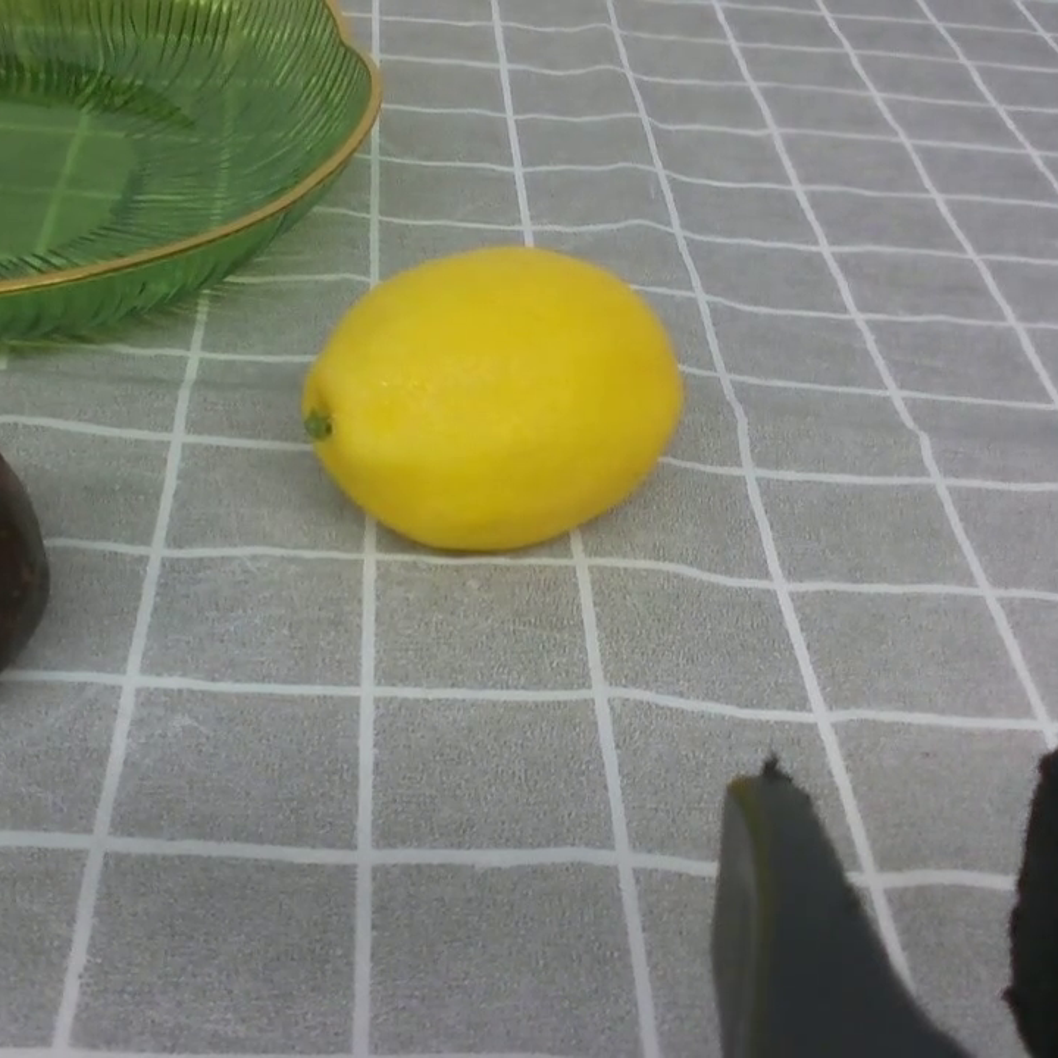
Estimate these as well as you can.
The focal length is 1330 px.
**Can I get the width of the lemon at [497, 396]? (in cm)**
Roughly 8.1cm.

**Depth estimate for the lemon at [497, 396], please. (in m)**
Approximately 0.271m.

